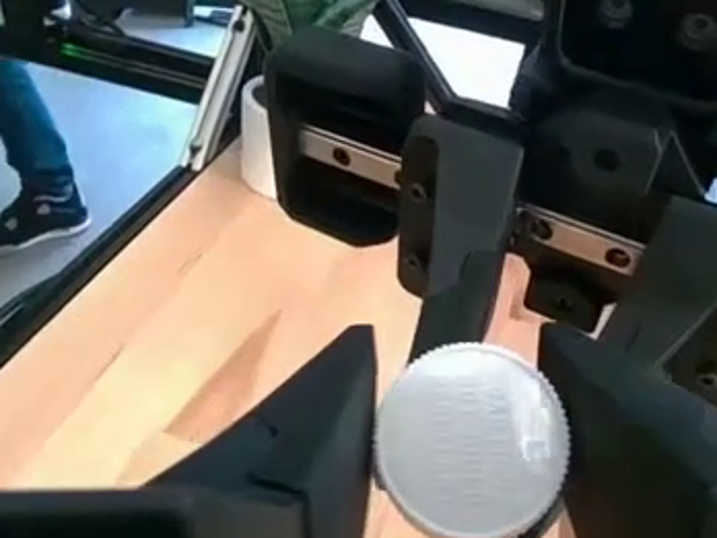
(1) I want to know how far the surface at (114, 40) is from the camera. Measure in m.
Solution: about 0.690 metres
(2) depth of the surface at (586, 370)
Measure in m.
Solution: about 0.086 metres
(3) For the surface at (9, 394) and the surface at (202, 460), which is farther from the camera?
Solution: the surface at (9, 394)
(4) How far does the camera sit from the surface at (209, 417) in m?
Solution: about 0.379 metres
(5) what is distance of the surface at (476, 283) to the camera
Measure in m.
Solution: about 0.146 metres
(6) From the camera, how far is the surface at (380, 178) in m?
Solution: about 0.178 metres
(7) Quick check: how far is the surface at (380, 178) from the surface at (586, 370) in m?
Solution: about 0.103 metres
